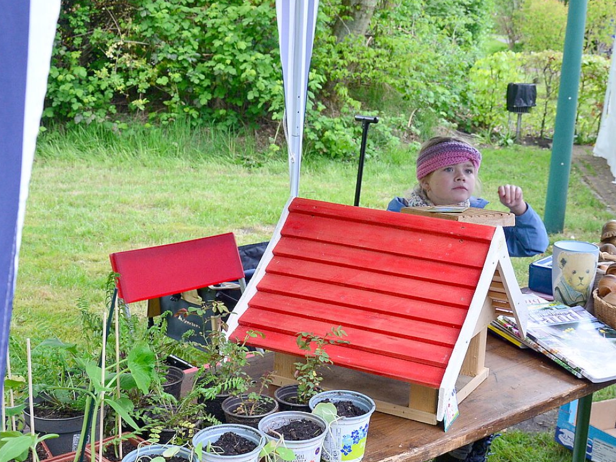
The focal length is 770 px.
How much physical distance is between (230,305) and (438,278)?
1519mm

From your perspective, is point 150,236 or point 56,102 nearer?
point 150,236

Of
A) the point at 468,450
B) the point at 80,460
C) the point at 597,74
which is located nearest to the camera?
the point at 80,460

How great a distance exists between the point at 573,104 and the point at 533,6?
381 inches

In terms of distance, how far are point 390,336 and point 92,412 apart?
28.7 inches

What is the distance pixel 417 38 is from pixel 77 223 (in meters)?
6.25

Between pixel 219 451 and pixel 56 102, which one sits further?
pixel 56 102

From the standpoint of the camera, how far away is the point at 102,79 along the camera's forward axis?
9184 mm

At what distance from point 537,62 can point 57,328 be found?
10.4 metres

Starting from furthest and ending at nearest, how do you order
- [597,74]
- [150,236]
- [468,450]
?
[597,74]
[150,236]
[468,450]

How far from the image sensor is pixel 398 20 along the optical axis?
10.9m

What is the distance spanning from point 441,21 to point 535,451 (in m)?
9.98

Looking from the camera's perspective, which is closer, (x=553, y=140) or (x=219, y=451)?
(x=219, y=451)

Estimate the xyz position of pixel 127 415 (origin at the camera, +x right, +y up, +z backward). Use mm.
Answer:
(-340, -350, -1464)

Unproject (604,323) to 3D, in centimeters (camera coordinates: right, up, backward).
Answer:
(98, -31, -250)

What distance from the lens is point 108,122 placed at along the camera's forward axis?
9178 mm

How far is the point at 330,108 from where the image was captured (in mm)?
10084

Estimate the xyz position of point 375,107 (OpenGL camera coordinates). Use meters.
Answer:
(0.92, 1.67, -10.40)

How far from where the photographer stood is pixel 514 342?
2400 mm

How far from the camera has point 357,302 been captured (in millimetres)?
2014

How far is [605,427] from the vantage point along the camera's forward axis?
131 inches

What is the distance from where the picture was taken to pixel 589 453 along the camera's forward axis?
3370mm

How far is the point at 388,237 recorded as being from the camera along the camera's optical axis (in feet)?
7.00
